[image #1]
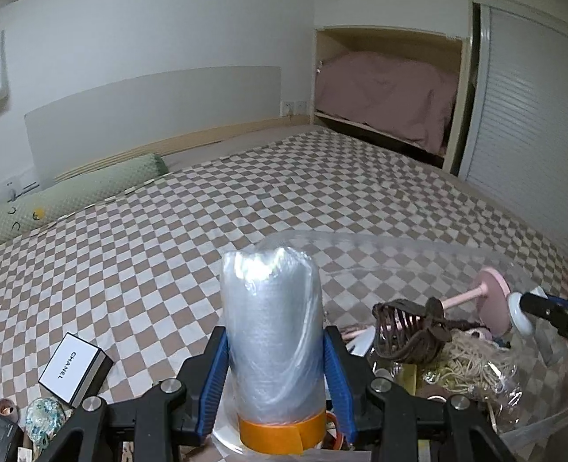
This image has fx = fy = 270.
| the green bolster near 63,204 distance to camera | 72.9 centimetres |
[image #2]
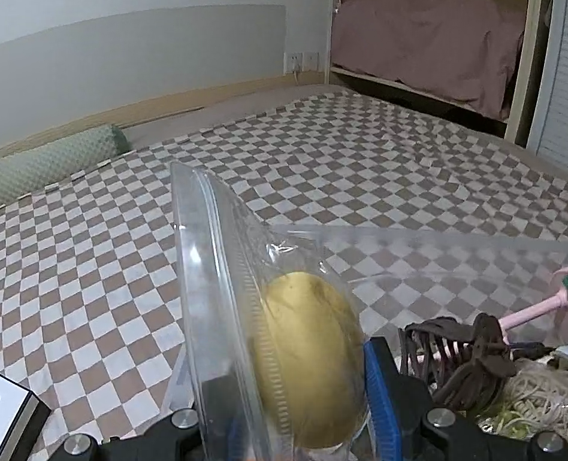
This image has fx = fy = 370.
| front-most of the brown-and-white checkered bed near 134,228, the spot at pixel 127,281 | the spot at pixel 127,281 |
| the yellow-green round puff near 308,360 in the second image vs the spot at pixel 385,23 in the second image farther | the spot at pixel 385,23 in the second image |
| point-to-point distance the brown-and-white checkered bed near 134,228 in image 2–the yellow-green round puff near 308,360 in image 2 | 64.9 centimetres |
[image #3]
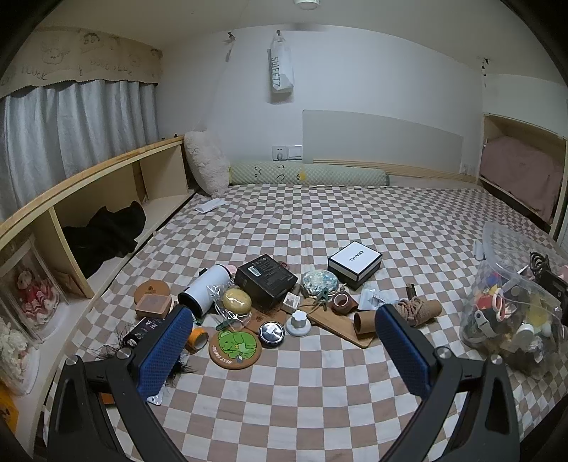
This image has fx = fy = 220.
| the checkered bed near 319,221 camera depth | 79.1 centimetres |
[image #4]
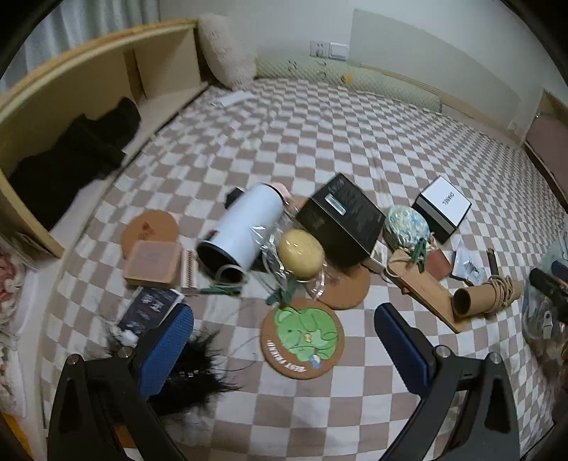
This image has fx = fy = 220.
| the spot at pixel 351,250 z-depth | 25.4 centimetres |
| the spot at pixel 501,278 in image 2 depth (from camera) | 31.2 centimetres |
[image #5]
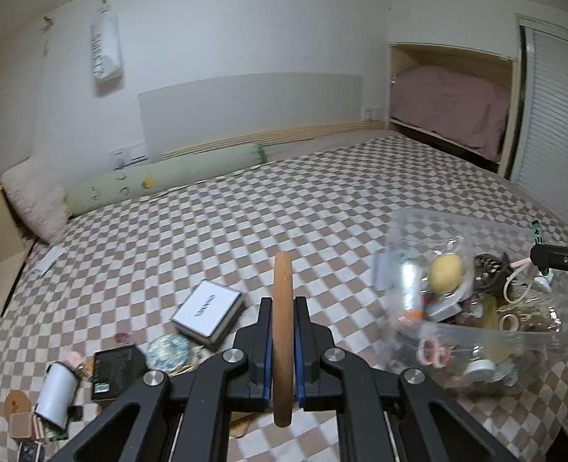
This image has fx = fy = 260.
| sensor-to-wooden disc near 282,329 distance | 8.3 centimetres |
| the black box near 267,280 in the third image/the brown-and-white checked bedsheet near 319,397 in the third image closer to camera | the brown-and-white checked bedsheet |
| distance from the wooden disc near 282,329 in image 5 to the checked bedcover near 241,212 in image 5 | 72.9 centimetres |
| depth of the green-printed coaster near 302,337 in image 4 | 22.8 centimetres |
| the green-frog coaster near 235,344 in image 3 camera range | 36.8 centimetres |
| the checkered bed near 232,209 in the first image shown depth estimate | 75.4 centimetres |
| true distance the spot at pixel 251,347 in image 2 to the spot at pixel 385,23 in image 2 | 138.7 centimetres |
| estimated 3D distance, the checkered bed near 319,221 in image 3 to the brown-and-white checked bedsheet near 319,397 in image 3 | 61.2 centimetres |
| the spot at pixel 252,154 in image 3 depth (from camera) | 119.6 centimetres |
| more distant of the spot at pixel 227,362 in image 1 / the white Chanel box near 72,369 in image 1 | the white Chanel box near 72,369 in image 1 |
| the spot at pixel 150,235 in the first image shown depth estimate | 65.6 centimetres |
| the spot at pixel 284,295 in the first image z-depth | 10.2 centimetres |
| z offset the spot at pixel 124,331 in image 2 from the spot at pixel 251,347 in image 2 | 37.9 centimetres |
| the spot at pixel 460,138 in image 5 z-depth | 103.3 centimetres |
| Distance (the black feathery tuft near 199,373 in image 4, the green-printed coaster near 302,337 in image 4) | 12.1 centimetres |
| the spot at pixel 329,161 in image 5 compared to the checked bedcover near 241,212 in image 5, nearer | the checked bedcover near 241,212 in image 5 |
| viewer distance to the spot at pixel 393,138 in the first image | 123.9 centimetres |
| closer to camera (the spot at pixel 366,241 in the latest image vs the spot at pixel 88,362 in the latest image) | the spot at pixel 88,362 in the latest image |
